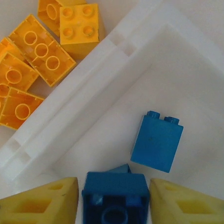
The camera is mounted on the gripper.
Operator: Distance from the end of the fingers to the blue brick at (115, 213), please. Answer in centimeters.
Robot: 1.3
